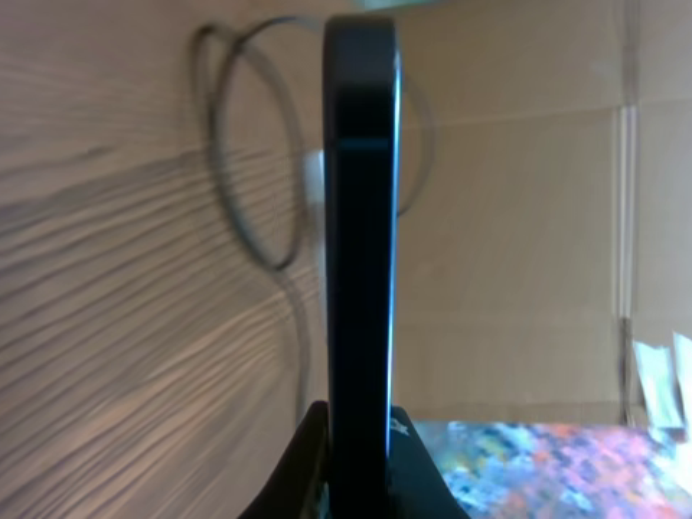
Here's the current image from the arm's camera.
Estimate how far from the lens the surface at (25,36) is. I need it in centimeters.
19.5 cm
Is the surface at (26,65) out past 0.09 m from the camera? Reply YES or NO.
YES
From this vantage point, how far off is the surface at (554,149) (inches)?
31.9 in
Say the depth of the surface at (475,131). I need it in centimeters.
83.5 cm
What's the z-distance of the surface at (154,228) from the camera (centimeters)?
26.5 cm
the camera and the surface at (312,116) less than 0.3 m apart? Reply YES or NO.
NO
